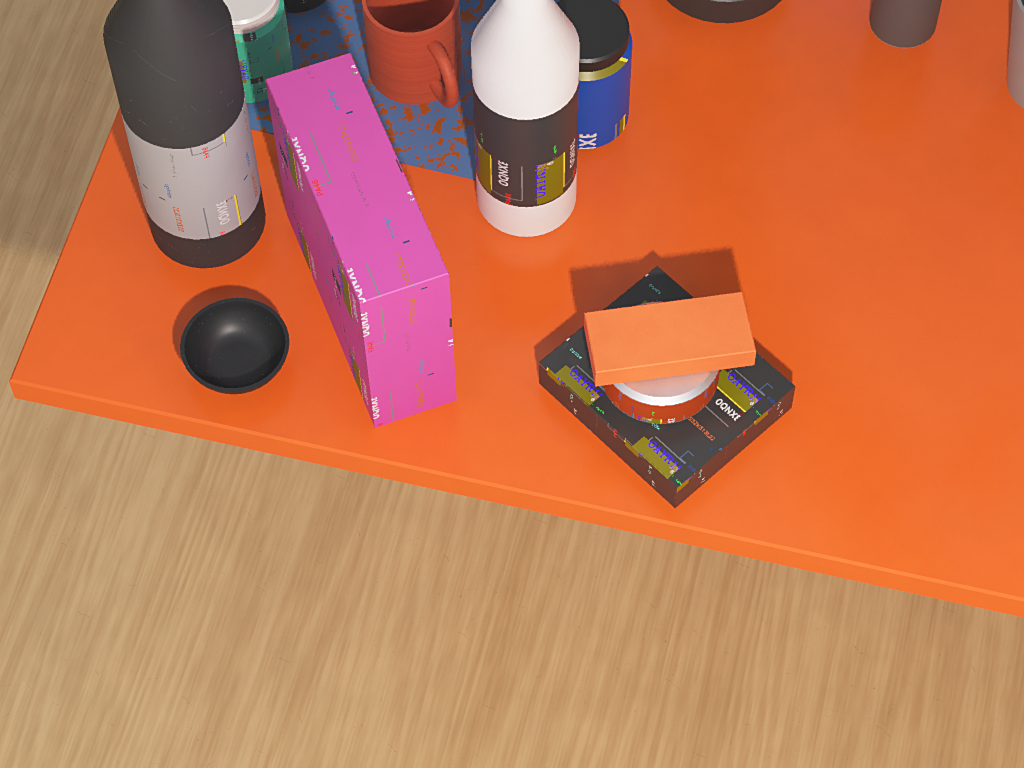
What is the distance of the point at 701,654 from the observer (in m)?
2.38

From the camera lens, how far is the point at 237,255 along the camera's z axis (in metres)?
1.85

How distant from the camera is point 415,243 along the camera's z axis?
1.65m

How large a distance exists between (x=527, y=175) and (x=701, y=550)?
739 millimetres

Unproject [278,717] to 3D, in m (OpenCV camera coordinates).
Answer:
(-0.223, 0.319, 2.350)

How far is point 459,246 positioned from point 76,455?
773 millimetres

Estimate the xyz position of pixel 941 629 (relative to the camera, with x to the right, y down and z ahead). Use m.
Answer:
(0.417, 0.239, 2.389)

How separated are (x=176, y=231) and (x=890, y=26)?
58.0 cm

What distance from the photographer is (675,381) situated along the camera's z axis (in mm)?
1719

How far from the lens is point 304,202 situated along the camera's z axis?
1740 mm

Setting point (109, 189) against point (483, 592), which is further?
point (483, 592)

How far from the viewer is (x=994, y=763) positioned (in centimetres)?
232.0

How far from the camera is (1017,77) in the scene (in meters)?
1.89

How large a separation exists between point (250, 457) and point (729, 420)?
85.9cm

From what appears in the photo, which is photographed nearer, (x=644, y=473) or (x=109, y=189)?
(x=644, y=473)

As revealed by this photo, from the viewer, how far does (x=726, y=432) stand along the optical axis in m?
1.74

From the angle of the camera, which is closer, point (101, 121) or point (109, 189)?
point (109, 189)
